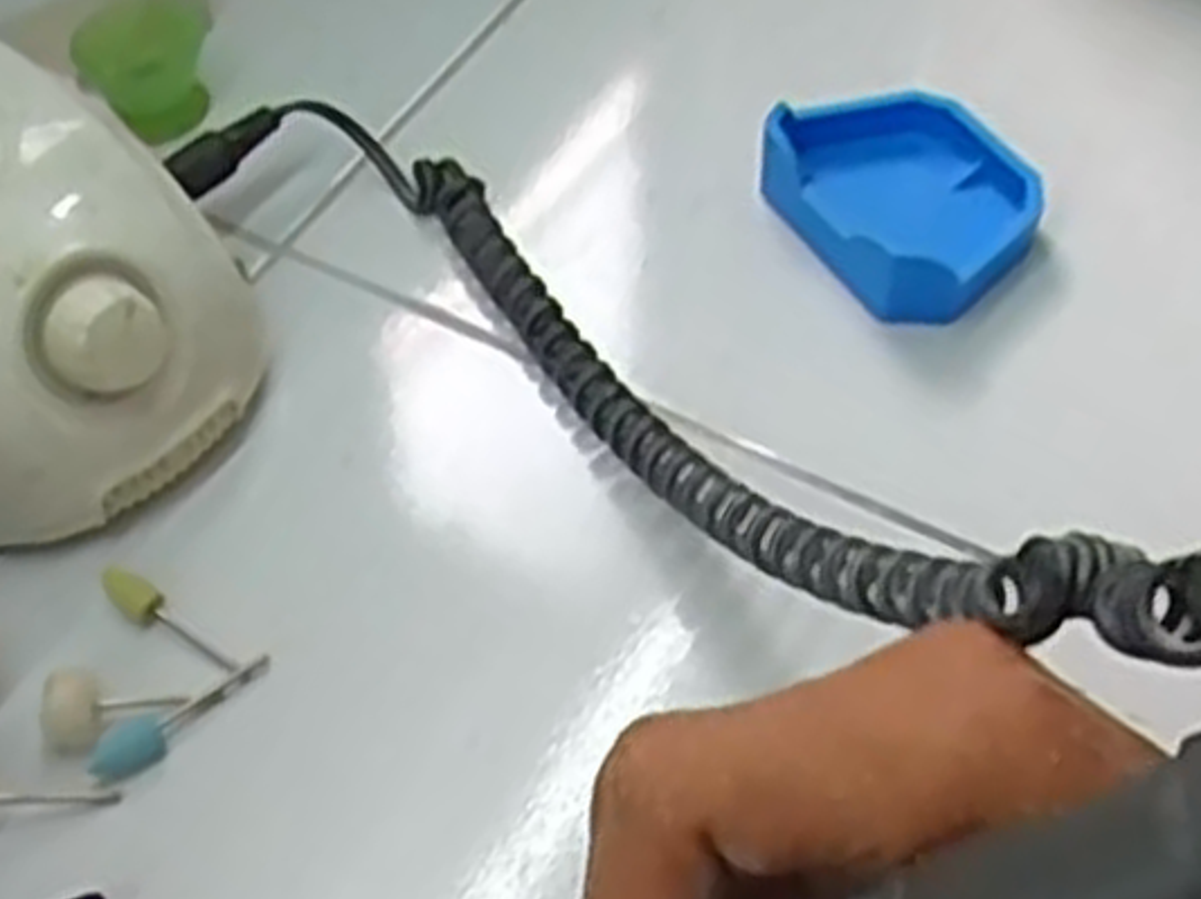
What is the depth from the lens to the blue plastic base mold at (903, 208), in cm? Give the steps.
Opposite edges: (763, 197), (1044, 197)
Real size parallel to the image plane ≈ 8.2 cm
Size in pixels = 1044 − 763 = 281 px
Focal length ≈ 1550 px
Depth = focal length × real size ÷ size in pixels = 1550 × 8.2 ÷ 281 = 45.2 cm
